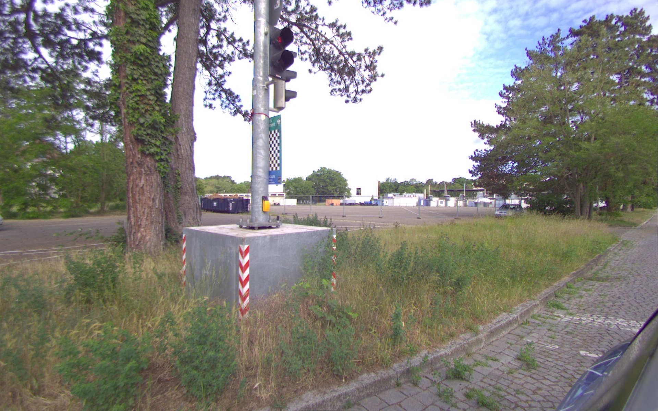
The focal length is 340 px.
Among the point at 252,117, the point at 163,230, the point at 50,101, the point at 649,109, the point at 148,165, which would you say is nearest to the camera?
the point at 252,117

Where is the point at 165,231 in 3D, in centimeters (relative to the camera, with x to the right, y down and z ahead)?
(-316, 56, 674)

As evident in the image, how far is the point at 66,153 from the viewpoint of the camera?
25443mm

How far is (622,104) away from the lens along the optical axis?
22.0 m

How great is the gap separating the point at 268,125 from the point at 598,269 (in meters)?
8.85

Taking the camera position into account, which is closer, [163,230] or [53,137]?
[163,230]

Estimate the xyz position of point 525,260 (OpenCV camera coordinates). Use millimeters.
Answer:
(4311, 1208, 7311)

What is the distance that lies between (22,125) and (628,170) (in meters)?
41.2

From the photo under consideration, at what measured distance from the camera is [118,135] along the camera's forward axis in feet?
20.3

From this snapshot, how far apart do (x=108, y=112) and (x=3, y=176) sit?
20.8m

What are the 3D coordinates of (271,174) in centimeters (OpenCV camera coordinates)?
(-70, -34, 445)

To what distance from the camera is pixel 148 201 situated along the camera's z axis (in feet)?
20.2

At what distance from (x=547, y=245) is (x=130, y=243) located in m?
10.1

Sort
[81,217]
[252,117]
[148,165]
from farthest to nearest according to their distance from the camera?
[81,217]
[148,165]
[252,117]

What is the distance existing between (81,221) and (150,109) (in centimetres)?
1767

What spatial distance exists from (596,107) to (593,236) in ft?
58.8

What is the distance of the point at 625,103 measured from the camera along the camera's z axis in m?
22.5

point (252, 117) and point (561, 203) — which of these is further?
point (561, 203)

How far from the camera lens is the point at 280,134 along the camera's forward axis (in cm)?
429

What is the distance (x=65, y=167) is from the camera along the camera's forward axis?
22.7 metres

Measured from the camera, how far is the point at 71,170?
23916 mm

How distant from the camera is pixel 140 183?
240 inches
